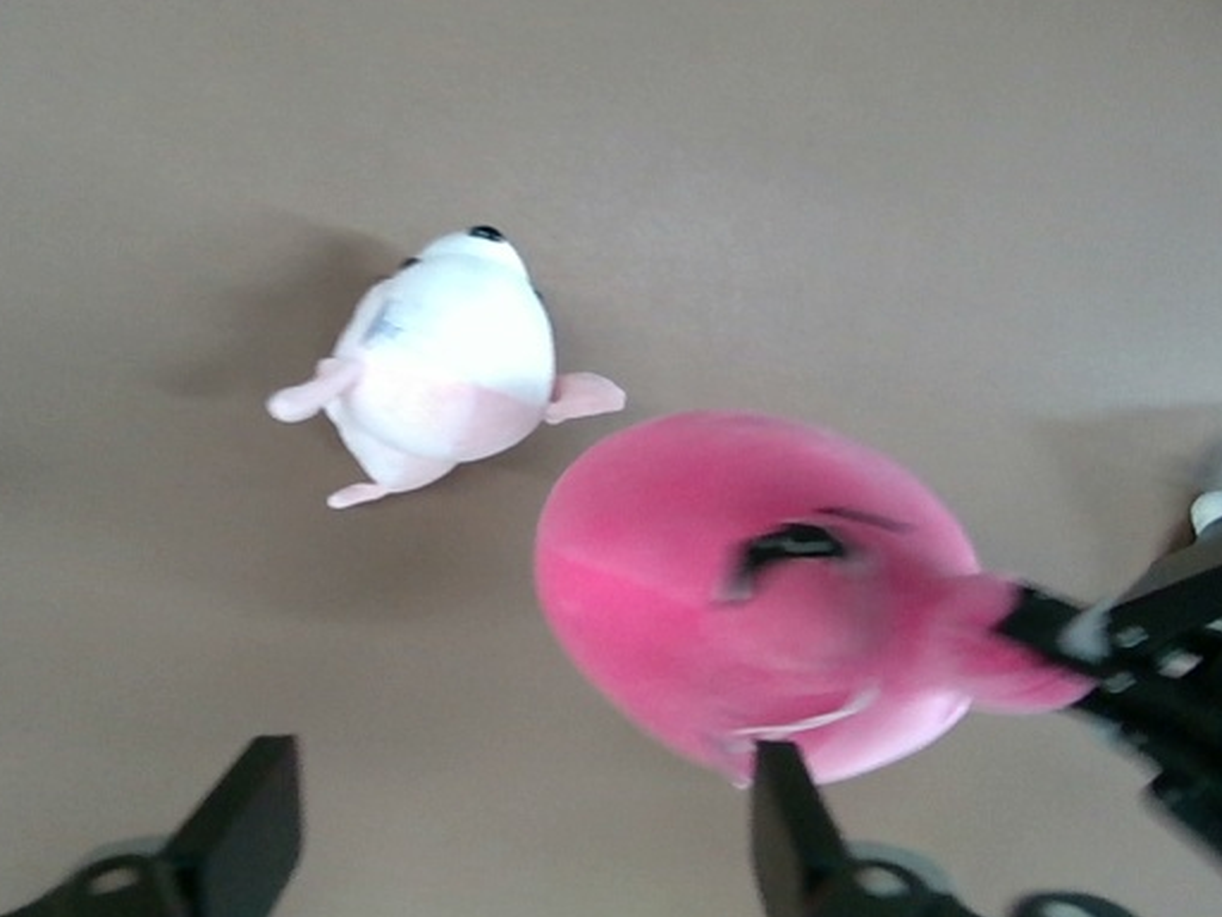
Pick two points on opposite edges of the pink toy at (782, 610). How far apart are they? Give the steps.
True size ≈ 16.0 cm
Edges: (622, 432), (910, 752)
Size in the image = sqrt((910 - 622)^2 + (752 - 432)^2) = 431 px
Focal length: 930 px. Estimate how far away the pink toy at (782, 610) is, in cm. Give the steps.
Distance = focal length * true size / size in the image = 930 * 16.0 / 431 = 34.5 cm
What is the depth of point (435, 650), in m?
0.612
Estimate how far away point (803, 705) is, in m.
0.318
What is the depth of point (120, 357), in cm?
50.9
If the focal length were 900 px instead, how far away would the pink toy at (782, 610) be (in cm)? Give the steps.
Distance = focal length * true size / size in the image = 900 * 16.0 / 431 = 33.4 cm
